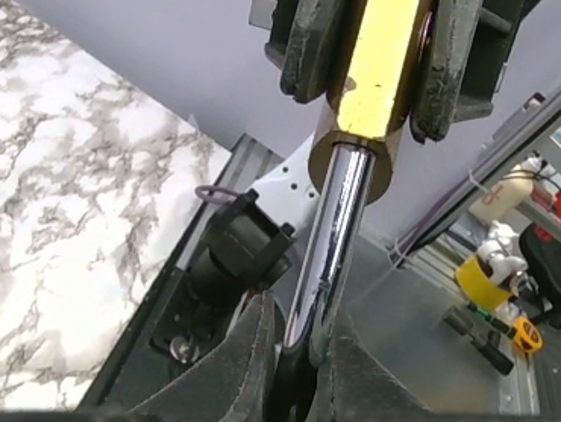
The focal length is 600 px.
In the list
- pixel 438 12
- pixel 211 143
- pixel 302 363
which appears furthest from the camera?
pixel 211 143

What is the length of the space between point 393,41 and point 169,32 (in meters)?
0.772

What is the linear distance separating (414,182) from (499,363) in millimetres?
303

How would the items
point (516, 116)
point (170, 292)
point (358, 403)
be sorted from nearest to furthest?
point (358, 403) → point (170, 292) → point (516, 116)

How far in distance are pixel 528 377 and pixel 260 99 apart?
0.602m

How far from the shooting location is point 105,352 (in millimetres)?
556

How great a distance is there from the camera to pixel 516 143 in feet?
2.539

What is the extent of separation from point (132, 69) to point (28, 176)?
0.948ft

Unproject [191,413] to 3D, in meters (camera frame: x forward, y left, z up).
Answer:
(0.078, 0.012, -0.027)

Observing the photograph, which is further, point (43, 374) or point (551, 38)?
point (551, 38)

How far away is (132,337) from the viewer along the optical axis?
58.0 cm

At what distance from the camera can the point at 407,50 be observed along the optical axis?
0.331 ft

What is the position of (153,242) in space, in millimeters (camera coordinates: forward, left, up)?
(675, 140, -35)

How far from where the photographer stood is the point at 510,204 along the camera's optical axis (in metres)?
1.123

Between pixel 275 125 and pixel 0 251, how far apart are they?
0.436 metres

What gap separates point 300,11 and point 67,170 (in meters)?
0.621

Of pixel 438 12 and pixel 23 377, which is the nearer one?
pixel 438 12

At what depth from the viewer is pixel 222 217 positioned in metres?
0.574

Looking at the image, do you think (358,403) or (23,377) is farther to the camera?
(23,377)

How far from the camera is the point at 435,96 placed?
9.8 cm

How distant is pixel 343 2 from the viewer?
0.106 meters

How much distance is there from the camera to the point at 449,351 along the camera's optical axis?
2.760ft

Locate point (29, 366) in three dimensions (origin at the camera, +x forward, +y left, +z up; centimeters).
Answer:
(51.1, 21.1, -13.2)
